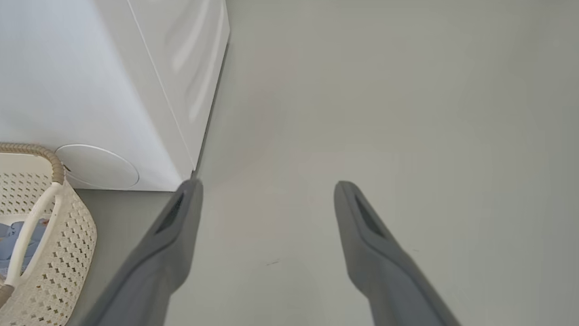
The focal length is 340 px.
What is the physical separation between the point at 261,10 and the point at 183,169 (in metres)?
0.47

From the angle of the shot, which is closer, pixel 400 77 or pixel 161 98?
pixel 161 98

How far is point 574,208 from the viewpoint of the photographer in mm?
423

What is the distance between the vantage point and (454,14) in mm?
674

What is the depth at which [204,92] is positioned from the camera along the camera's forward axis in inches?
19.57

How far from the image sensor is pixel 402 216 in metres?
0.43

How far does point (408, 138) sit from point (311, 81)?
0.621ft

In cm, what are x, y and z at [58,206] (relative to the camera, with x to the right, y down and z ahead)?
(-23.7, 4.5, 32.1)

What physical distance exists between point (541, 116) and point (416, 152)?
7.92 inches

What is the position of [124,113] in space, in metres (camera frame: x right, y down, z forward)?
(-0.167, -0.050, 0.319)

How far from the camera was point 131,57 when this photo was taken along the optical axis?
28.1cm

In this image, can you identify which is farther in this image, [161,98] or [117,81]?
[161,98]

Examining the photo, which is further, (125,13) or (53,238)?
(53,238)

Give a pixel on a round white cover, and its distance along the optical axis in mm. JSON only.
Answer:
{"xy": [95, 166], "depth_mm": 401}

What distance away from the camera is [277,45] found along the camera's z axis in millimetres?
643

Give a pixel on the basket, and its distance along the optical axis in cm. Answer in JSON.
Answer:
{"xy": [47, 292], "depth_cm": 31.9}

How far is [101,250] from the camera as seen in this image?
417 mm

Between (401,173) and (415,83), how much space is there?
0.605ft

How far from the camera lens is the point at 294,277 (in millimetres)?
389
